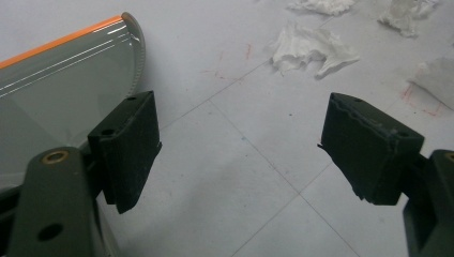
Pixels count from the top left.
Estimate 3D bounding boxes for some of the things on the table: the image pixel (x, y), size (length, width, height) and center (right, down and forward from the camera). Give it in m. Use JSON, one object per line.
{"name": "crumpled white tissue", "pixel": [297, 45], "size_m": [0.066, 0.039, 0.016], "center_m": [0.072, -0.061, 0.187]}

